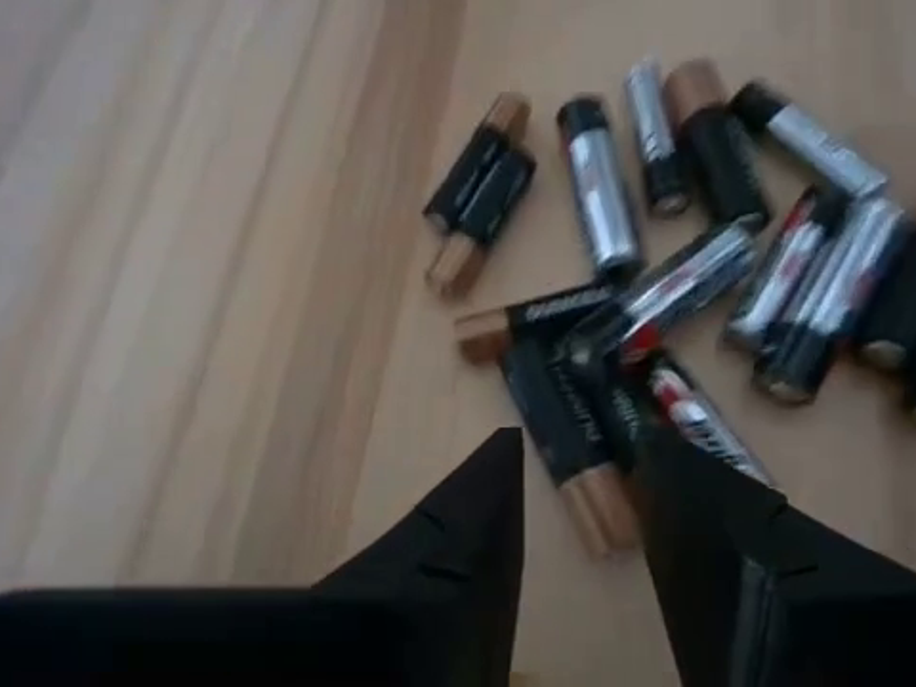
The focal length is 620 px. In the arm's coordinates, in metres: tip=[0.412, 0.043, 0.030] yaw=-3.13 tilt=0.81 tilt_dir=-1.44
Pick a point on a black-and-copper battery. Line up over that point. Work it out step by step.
Black-and-copper battery: pixel (571, 430)
Where the gripper would land: (575, 486)
Gap right in the image ~ 0.000 m
Gap up in the image ~ 0.012 m
Image right, in the arm's axes = (cos(yaw), sin(yaw)) = (cos(-3.13), sin(-3.13)) = (-1.000, -0.012)
Image up, in the arm's axes = (-sin(yaw), cos(yaw)) = (0.012, -1.000)
Move = gap right * image right + gap up * image up = 0.000 * (-1.000, -0.012) + 0.012 * (0.012, -1.000) = (0.000, -0.012) m
Goal = tip + move = (0.412, 0.043) + (0.000, -0.012) = (0.412, 0.031) m
Length of the move = sqrt(0.000**2 + (-0.012)**2) = 0.012 m
Lined up to begin with (within 0.02 m)? 0.012 < 0.02, so yes
